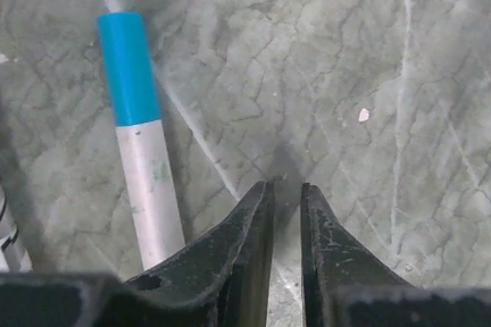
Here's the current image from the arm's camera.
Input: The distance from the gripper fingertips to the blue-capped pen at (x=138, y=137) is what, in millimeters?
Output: My estimate: 46 mm.
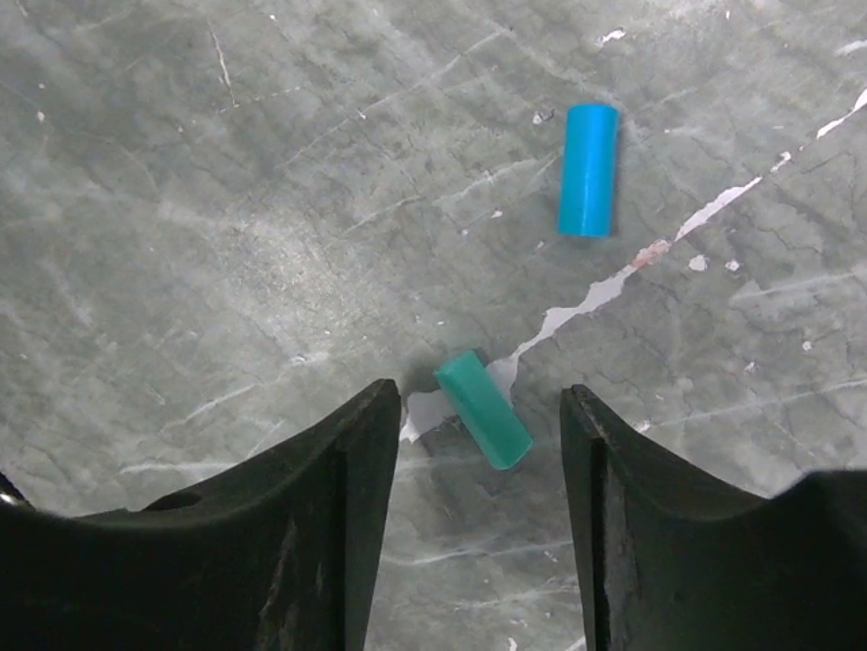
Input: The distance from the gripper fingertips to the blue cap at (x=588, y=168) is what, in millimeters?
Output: My estimate: 62 mm.
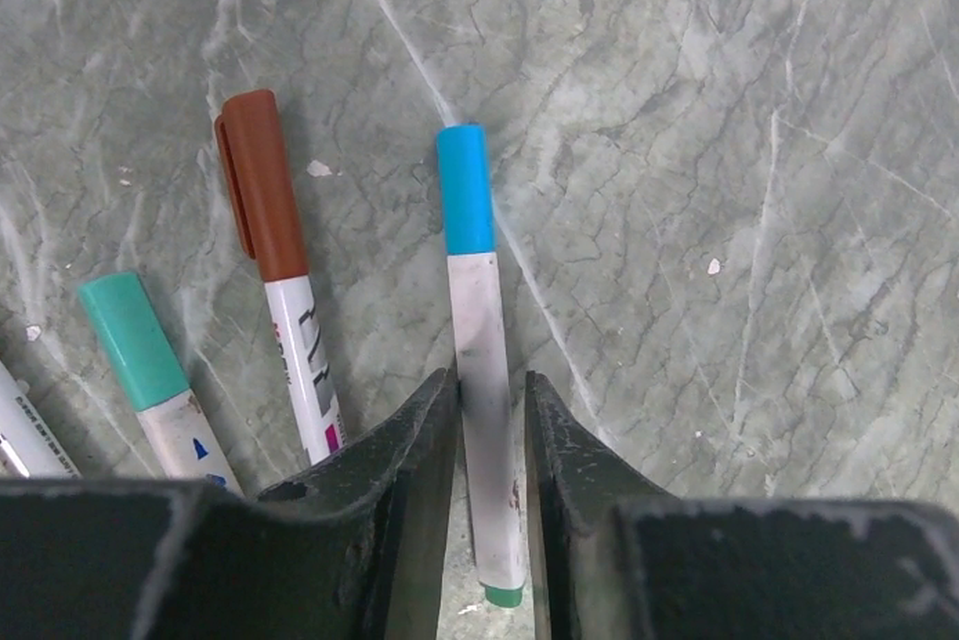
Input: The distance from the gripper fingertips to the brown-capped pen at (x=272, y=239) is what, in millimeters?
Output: My estimate: 62 mm.
